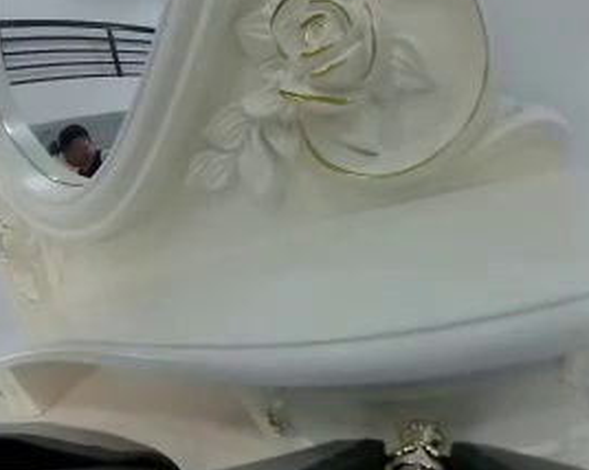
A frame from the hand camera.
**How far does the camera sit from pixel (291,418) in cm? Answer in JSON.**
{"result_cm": 12.5}

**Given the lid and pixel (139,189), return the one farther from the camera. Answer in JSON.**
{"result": null}

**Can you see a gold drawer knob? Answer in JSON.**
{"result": true}

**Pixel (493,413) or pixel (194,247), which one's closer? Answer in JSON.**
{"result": "pixel (493,413)"}

